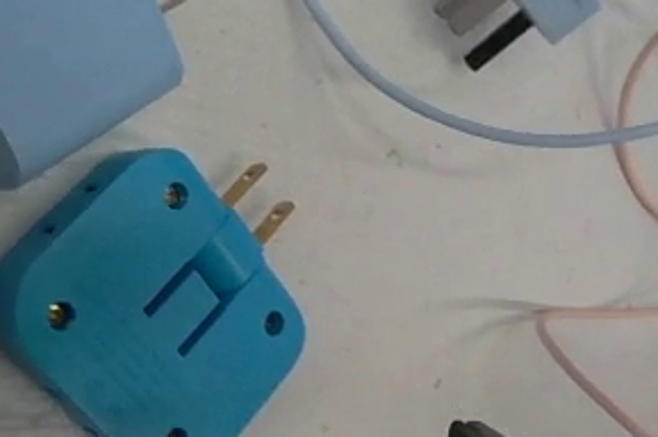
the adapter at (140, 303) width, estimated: 6.5 centimetres.
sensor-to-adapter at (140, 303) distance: 18.5 centimetres.
